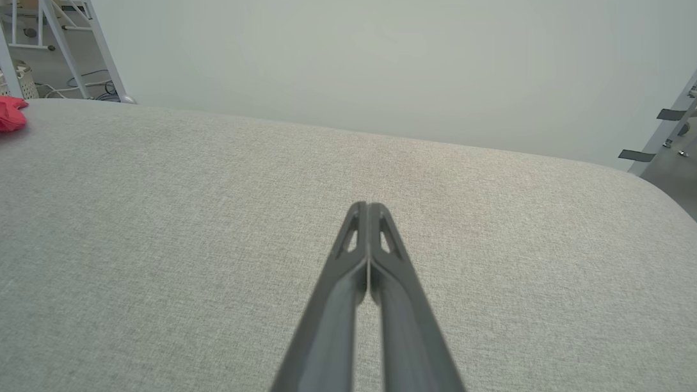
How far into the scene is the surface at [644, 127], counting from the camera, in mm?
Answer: About 566 mm.
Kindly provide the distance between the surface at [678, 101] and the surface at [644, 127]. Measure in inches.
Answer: About 2.6 in.
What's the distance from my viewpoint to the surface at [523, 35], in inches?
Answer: About 20.3 in.
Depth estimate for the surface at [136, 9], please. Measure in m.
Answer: About 0.636 m.
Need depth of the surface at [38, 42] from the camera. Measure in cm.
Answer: About 196.5 cm.
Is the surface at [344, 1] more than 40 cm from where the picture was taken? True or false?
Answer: True.
